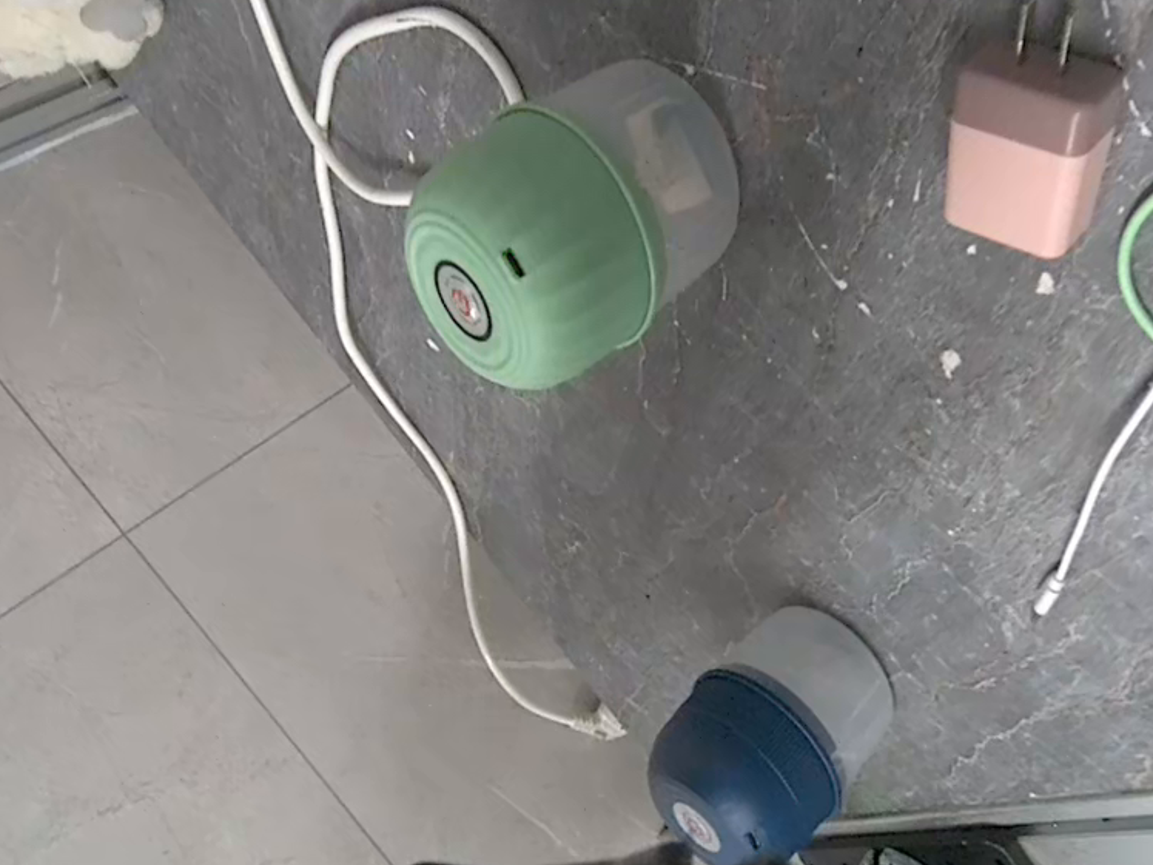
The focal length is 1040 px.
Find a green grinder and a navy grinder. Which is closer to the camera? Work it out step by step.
Green grinder: at (543, 250), depth: about 33.9 cm
Navy grinder: at (751, 760), depth: about 48.2 cm
Comparison: 33.9 < 48.2
Answer: green grinder
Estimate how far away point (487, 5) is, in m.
0.443
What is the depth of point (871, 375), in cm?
41.8
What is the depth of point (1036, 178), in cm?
29.4
